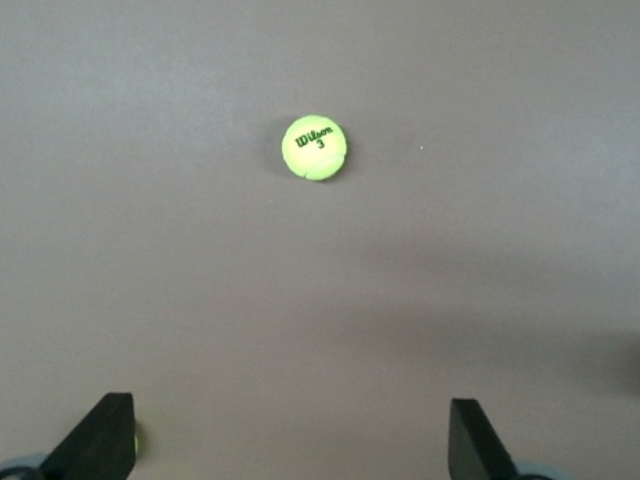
<question>What's the camera's distance to the spot at pixel (75, 364)? [inches] No need to be exact. Don't use digits.</question>
<answer>twenty-six inches</answer>
<question>Please tell me the depth of the spot at pixel (320, 33) as seen from the camera. [inches] No need to be exact. Don't use digits.</question>
<answer>twenty-three inches</answer>
<question>Estimate depth: the spot at pixel (20, 93). [inches] No need to be exact. Don't use digits.</question>
<answer>twenty-four inches</answer>
<question>Tell me the distance from the viewpoint to the spot at pixel (552, 255). [inches] No need to be exact. Don't use digits.</question>
<answer>twenty-five inches</answer>
<question>Need depth of the spot at pixel (137, 251) from the camera. [inches] No need to be exact. Don't use digits.</question>
<answer>twenty-five inches</answer>
